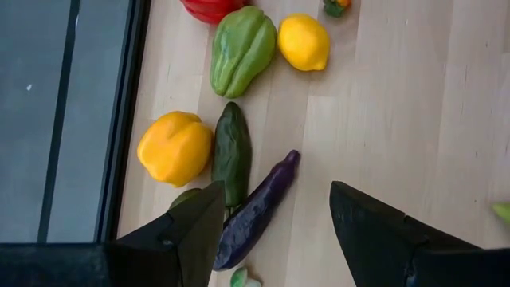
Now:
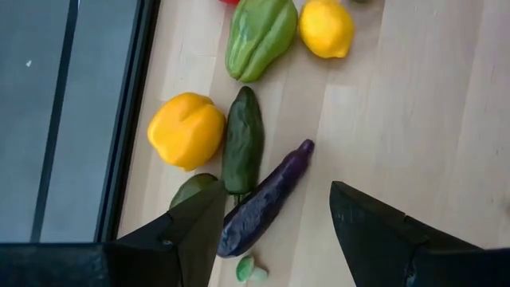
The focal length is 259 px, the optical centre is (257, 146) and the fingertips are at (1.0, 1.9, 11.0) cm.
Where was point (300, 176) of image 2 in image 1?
[288, 187]
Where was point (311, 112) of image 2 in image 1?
[295, 123]
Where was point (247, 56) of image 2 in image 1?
[230, 73]
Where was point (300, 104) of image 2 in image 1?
[284, 116]
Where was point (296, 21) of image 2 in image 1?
[275, 37]
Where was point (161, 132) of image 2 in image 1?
[150, 152]
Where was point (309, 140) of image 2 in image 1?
[295, 151]
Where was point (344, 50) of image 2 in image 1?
[322, 63]
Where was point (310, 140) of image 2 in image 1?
[296, 151]
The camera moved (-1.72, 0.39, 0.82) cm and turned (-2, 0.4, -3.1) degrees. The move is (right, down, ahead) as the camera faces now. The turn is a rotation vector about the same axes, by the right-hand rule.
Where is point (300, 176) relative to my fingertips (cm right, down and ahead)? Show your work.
Match in image 1: (288, 187)
Lens distortion: small
With the camera's turn undone = (288, 187) rotated by (2, -0.4, 3.1) degrees = (284, 179)
Parallax in x = 284 - 300 = -16 px
Pixels from centre = 284 - 257 = 27 px
Depth = (focal length * move right - pixels from centre * move ahead) / parallax = (259 * (-1.72) - 27 * 0.82) / (-16) = (-445.48 - 22.14) / (-16) = -467.62 / (-16) = 29.2 cm
Right of the camera = (x - centre x) * depth / focal length = (300 - 257) * 29.2 / 259 = 4.8 cm
Down from the camera = (y - centre y) * depth / focal length = (176 - 146) * 29.2 / 259 = 3.4 cm
Offset = (right, down, depth) - fingertips = (4.8, 3.4, 29.2) - (1.0, 1.9, 11.0) = (3.8, 1.5, 18.2) cm
Would the fingertips close on that exact spot? no
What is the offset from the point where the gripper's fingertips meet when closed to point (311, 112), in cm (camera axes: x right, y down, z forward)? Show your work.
Match in image 1: (295, 123)
Lens distortion: small
With the camera's turn undone = (295, 123) rotated by (2, -0.4, 3.1) degrees = (295, 116)
Parallax in x = 295 - 311 = -16 px
Pixels from centre = 295 - 257 = 38 px
Depth = (focal length * move right - pixels from centre * move ahead) / parallax = (259 * (-1.72) - 38 * 0.82) / (-16) = (-445.48 - 31.16) / (-16) = -476.64 / (-16) = 29.8 cm
Right of the camera = (x - centre x) * depth / focal length = (311 - 257) * 29.8 / 259 = 6.2 cm
Down from the camera = (y - centre y) * depth / focal length = (112 - 146) * 29.8 / 259 = -3.9 cm
Offset = (right, down, depth) - fingertips = (6.2, -3.9, 29.8) - (1.0, 1.9, 11.0) = (5.2, -5.8, 18.8) cm
Would the fingertips close on that exact spot? no
